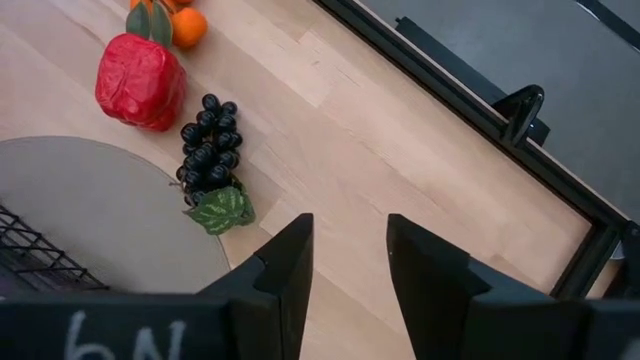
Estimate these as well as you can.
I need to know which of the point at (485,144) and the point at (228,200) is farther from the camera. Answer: The point at (485,144).
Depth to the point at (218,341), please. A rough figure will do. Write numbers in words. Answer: Three centimetres.
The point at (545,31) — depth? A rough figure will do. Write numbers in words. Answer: One hundred forty-one centimetres.
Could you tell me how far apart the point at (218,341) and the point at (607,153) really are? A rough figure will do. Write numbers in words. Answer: One hundred eighty-five centimetres.
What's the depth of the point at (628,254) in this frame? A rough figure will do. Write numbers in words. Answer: Thirty-eight centimetres.
